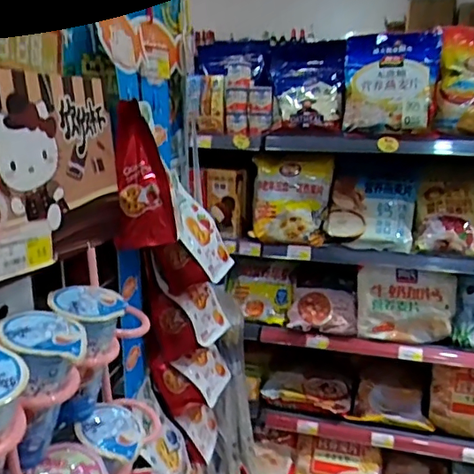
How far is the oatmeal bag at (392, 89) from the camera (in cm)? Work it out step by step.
Edges: (392, 33), (393, 134)
Physical size ≈ 31.4 cm
Apparent size = √((393 − 392)² + (134 − 33)²) = 101 px
Focal length ≈ 530 px
Distance = focal length × physical size / apparent size = 530 × 31.4 / 101 = 164.8 cm
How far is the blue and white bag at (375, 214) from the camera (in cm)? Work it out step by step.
Edges: (324, 219), (413, 219)
Physical size ≈ 28.8 cm
Apparent size = 413 − 324 = 89 px
Distance = focal length × physical size / apparent size = 530 × 28.8 / 89 = 171.5 cm
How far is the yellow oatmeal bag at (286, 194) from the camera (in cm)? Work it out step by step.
Edges: (292, 155), (292, 244)
Physical size ≈ 29.4 cm
Apparent size = 244 − 155 = 89 px
Distance = focal length × physical size / apparent size = 530 × 29.4 / 89 = 175.1 cm
